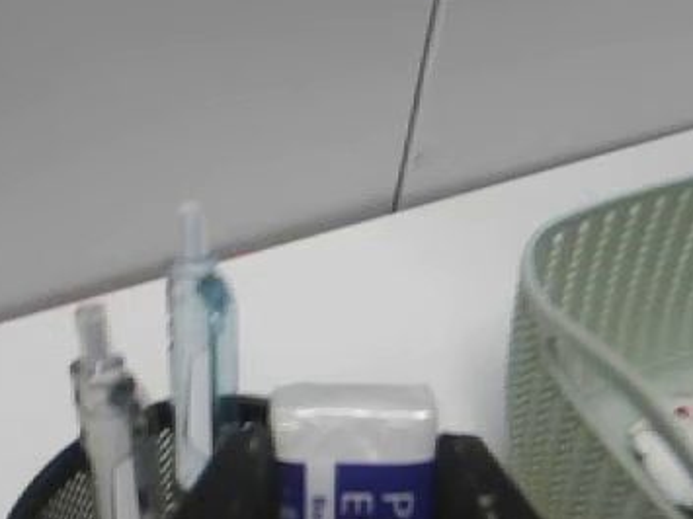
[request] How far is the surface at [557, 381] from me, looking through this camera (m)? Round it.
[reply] 0.25 m.
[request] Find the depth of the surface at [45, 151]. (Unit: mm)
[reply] 309 mm.
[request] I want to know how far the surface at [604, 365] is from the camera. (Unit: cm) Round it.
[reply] 23 cm.
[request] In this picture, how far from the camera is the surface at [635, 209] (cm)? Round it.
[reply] 30 cm.
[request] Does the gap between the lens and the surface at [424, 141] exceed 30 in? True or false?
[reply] False.
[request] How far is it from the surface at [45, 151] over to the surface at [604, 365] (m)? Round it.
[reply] 0.19 m.
